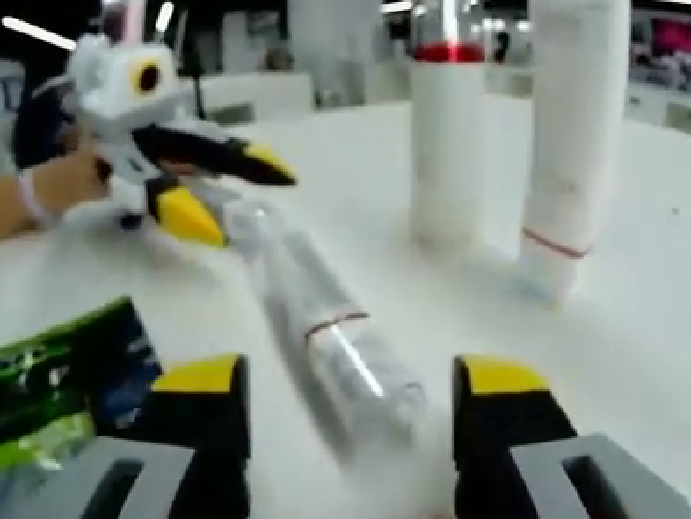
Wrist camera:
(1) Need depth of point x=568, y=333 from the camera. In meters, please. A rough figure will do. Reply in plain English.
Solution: Somewhere near 0.16 meters.
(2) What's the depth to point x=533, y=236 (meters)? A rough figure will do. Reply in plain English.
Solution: Roughly 0.18 meters.
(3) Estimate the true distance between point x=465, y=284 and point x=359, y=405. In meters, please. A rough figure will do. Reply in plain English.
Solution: Roughly 0.11 meters.
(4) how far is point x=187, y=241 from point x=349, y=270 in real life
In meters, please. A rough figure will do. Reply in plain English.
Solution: I'd say 0.13 meters.
